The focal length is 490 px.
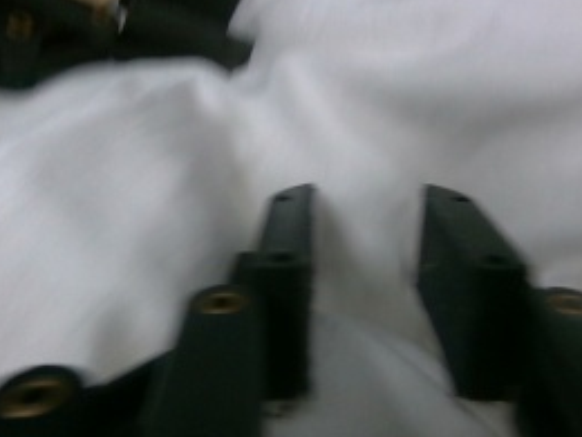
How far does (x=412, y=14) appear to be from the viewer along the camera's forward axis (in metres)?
0.179

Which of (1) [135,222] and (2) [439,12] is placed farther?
(2) [439,12]

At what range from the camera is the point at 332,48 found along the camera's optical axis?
17.4 cm

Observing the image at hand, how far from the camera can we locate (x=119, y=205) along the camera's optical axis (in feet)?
0.434

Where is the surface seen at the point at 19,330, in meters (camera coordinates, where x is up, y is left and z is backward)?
(-0.024, 0.059, -0.110)

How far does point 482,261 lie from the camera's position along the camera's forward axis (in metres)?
0.073

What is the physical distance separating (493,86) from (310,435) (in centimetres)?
12.6

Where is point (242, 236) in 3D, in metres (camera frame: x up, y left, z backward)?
(-0.005, 0.013, -0.136)

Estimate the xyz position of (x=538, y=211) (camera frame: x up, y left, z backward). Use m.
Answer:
(0.002, -0.073, -0.139)

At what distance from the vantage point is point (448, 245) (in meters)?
0.083

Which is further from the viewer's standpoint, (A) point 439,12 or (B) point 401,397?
(A) point 439,12

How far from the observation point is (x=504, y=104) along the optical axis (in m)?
0.157

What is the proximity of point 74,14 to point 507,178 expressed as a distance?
14.1 centimetres

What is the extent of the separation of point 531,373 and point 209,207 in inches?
3.71

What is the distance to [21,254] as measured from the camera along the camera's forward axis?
12.2cm

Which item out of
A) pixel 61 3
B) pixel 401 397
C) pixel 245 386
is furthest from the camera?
pixel 61 3

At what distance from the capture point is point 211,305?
0.235 feet

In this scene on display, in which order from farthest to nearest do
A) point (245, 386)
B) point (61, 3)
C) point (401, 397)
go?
point (61, 3) → point (401, 397) → point (245, 386)

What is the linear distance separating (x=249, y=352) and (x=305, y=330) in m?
0.019

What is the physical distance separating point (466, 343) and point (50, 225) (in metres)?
0.105

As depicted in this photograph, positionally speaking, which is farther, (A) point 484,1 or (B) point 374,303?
(A) point 484,1

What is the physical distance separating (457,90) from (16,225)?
0.450 ft

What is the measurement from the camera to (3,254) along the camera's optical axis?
121mm
